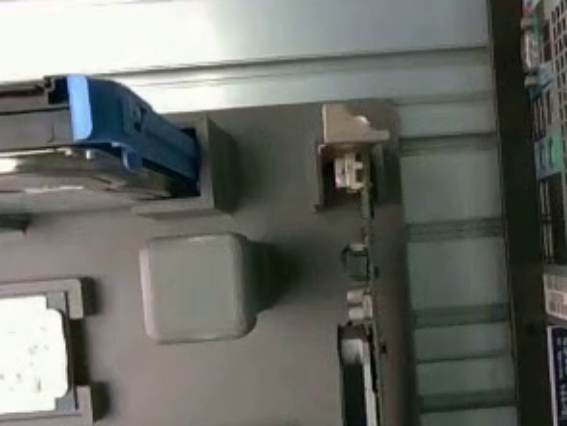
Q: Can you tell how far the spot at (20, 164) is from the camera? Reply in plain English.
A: It's about 208 mm away.
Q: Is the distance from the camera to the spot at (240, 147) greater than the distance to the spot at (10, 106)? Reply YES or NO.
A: YES
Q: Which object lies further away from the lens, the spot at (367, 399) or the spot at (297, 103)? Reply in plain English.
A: I'd go with the spot at (297, 103).
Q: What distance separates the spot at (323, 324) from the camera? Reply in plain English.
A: I'd say 344 mm.
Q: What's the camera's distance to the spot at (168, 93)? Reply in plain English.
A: 363 mm or so.
